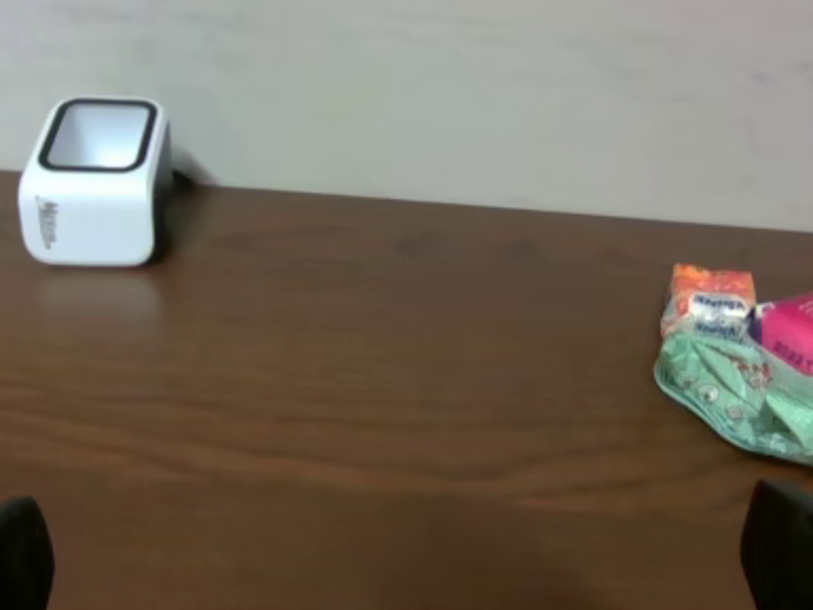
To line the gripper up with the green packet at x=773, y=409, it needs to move nineteen centimetres right.
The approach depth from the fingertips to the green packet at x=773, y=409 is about twenty-one centimetres.
